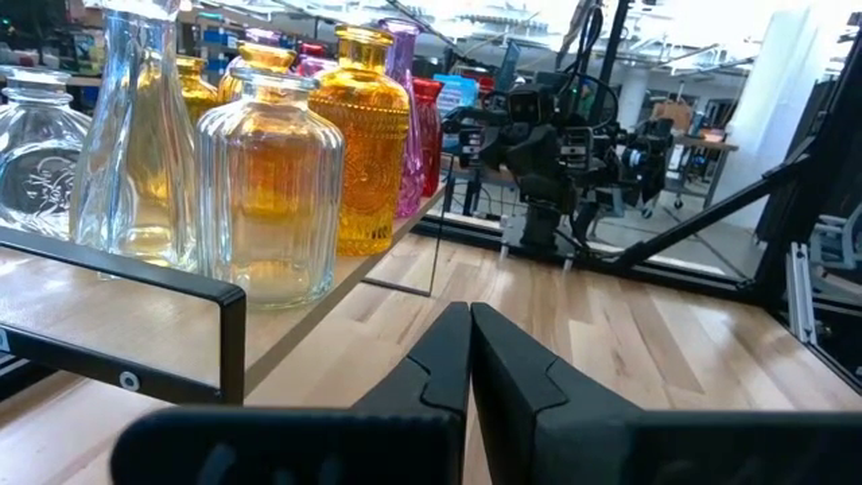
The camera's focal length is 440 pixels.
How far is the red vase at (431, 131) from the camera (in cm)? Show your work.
Actual size ≈ 10.6 cm
Opposite edges: (427, 80), (437, 188)
Size in pixels = √((437 − 427)² + (188 − 80)²) = 108 px
Distance = focal length × actual size / size in pixels = 440 × 10.6 / 108 = 43.2 cm
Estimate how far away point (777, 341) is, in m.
0.58
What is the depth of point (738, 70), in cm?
469.8
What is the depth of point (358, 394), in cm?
36.3
